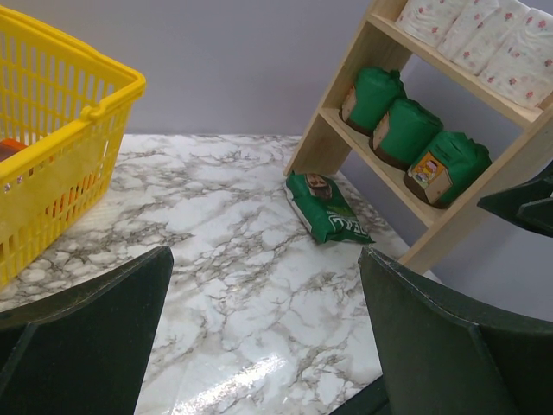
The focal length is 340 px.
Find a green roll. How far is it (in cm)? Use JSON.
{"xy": [454, 160], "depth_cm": 58.6}
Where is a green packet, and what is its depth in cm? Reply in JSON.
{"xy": [315, 198], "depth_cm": 80.6}
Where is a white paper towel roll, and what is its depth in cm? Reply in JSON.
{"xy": [427, 19], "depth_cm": 62.4}
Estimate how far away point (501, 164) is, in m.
0.508
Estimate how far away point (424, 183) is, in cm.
63.3
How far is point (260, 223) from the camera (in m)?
0.749
